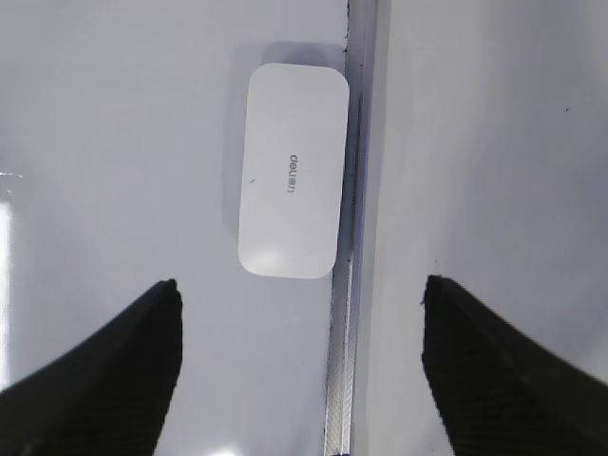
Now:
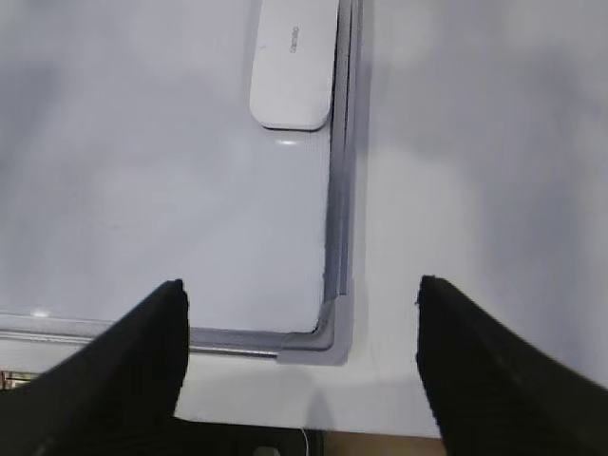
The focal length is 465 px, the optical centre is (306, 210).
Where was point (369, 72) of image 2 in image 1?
[378, 183]
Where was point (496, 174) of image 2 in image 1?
[513, 312]
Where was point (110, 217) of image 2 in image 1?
hidden
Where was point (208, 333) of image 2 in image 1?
out of view
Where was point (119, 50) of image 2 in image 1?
[65, 148]
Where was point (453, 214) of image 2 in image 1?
hidden
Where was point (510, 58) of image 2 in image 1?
[544, 169]
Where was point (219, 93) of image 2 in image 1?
[200, 211]
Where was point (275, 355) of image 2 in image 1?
out of view
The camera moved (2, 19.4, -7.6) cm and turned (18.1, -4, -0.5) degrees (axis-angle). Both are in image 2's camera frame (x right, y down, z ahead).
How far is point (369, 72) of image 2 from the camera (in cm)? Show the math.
Same point in image 1: (378, 183)
Lens distortion: small
Without the rotation = (378, 183) rotated by (-18.1, 4, 0.5) degrees = (414, 334)
Parallax in y = 334 - 72 = 262 px
Pixels from centre = 334 - 210 = 124 px
Depth = (focal length * move down - pixels from centre * move ahead) / parallax = (465 * 19.4 - 124 * (-7.6)) / 262 = (9021 - (-942.4)) / 262 = 9963.4 / 262 = 38.0 cm
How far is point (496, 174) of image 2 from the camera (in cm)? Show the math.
Same point in image 1: (513, 312)
Lens distortion: small
Without the rotation = (513, 312) rotated by (-18.1, 4, 0.5) degrees = (584, 494)
Parallax in y = 494 - 174 = 320 px
Pixels from centre = 494 - 210 = 284 px
Depth = (focal length * move down - pixels from centre * move ahead) / parallax = (465 * 19.4 - 284 * (-7.6)) / 320 = (9021 - (-2158.4)) / 320 = 11179.4 / 320 = 34.9 cm
